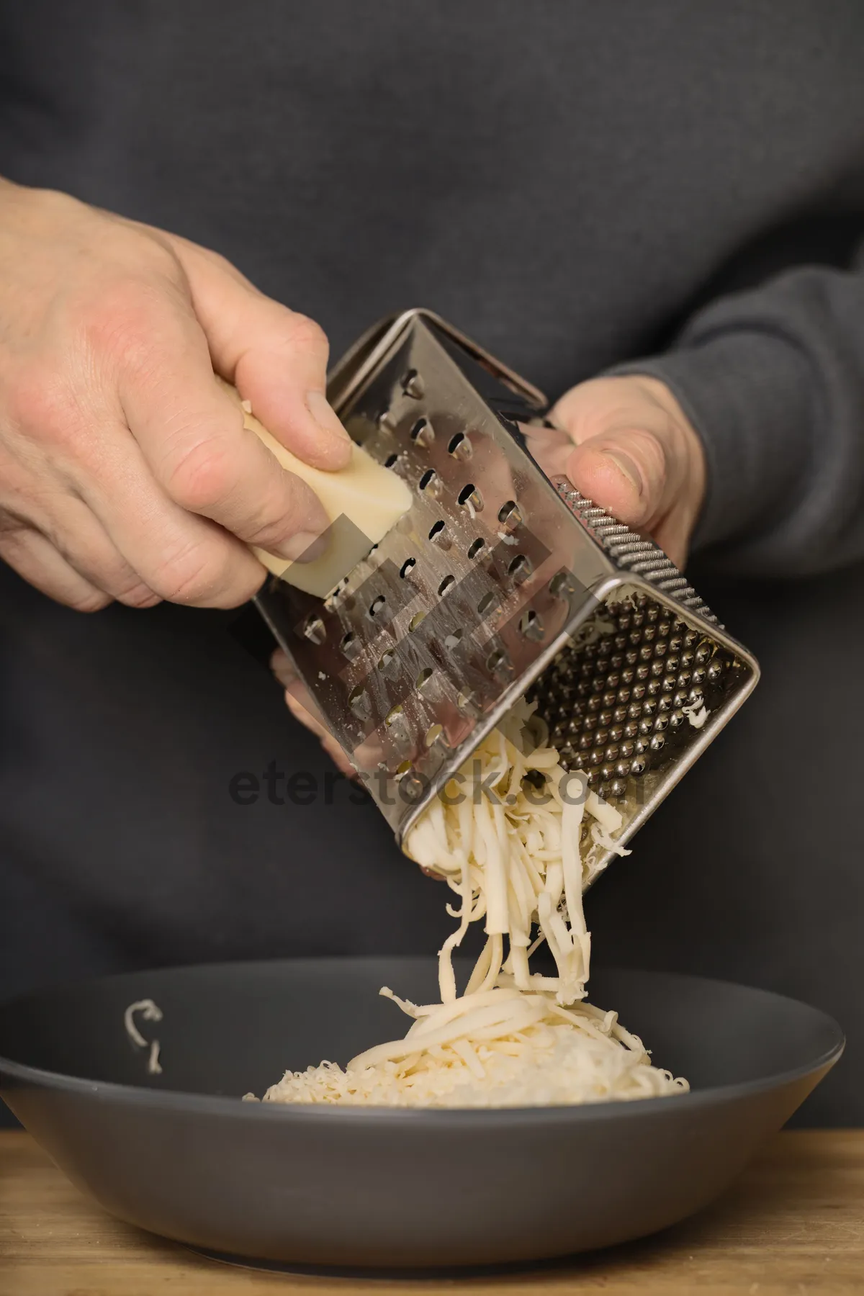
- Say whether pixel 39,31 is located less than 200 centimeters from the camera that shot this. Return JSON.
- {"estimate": true}
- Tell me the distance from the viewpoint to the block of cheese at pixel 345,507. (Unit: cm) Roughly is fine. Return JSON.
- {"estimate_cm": 54}
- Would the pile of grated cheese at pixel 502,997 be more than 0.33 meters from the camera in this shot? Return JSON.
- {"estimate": true}
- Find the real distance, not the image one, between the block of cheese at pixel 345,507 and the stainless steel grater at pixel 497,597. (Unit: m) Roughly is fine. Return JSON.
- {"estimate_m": 0.06}
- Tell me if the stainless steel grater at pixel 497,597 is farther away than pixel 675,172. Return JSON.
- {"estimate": false}
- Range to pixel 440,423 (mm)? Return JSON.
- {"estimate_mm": 552}
